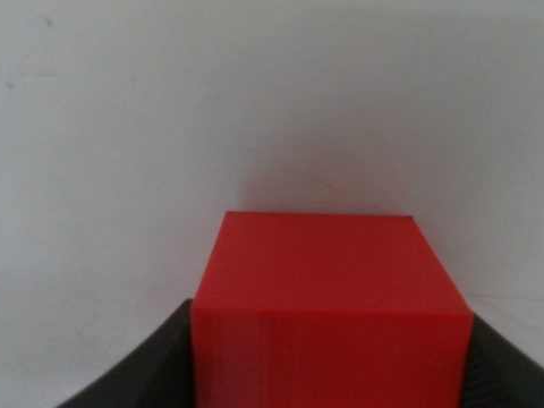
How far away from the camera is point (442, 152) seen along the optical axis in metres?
0.134

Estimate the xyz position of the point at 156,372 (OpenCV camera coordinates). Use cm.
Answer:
(-1.9, 2.7, 8.4)

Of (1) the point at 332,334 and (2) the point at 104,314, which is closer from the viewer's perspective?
(1) the point at 332,334

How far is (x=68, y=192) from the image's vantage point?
144 millimetres

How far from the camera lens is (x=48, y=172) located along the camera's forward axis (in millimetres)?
144

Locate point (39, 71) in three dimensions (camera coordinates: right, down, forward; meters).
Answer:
(-0.061, -0.035, 0.137)

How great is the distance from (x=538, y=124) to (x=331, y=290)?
77 millimetres

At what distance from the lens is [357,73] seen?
0.429 ft

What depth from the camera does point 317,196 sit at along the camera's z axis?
5.43 inches

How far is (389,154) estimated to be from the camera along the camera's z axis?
13.5cm

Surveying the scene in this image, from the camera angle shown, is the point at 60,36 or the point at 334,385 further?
the point at 60,36

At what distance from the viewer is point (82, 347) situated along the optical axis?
15.5 cm

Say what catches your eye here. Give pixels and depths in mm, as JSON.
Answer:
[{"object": "red cube", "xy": [329, 306], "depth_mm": 88}]

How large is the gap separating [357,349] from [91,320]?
0.094 meters

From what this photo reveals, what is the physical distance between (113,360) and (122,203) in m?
0.049

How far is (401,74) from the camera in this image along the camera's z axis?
0.427ft

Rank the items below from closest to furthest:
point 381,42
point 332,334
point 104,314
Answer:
point 332,334 → point 381,42 → point 104,314
